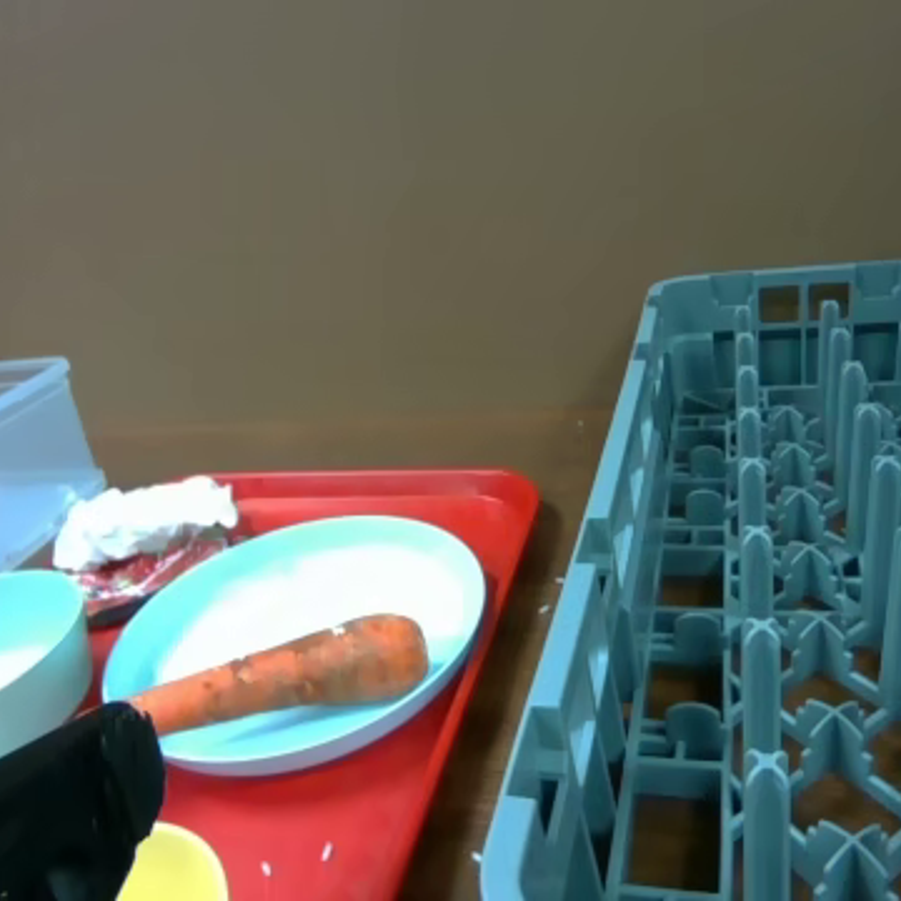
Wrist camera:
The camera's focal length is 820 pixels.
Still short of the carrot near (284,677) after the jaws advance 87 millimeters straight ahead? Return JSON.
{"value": true}
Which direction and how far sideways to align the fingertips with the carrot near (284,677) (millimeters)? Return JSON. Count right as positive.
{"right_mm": -105}
